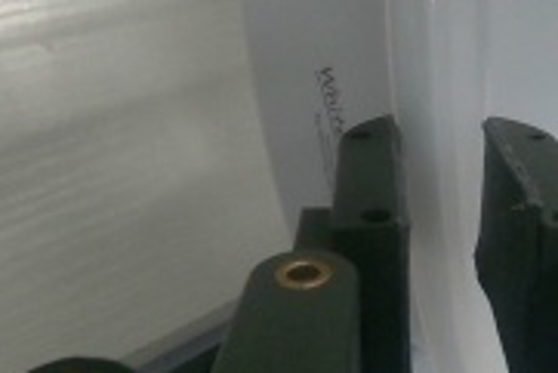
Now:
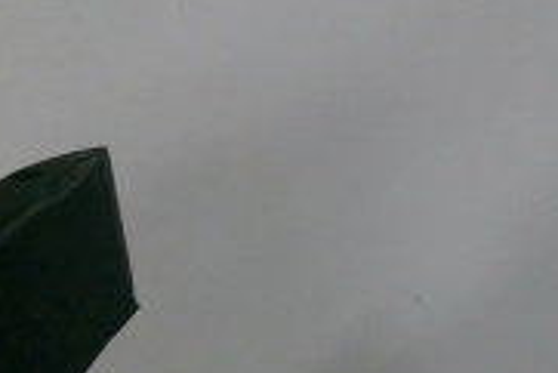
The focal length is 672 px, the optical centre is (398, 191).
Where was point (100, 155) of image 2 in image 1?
on the gripper
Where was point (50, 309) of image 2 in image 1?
on the gripper
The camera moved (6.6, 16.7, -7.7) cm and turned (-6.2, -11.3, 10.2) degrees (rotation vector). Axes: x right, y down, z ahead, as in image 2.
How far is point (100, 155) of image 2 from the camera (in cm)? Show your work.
Same point in image 1: it moves with the camera, so can't triangulate
Depth by eye: about 8.9 cm
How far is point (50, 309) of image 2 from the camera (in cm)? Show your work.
Same point in image 1: it moves with the camera, so can't triangulate
Depth by eye: about 7.6 cm
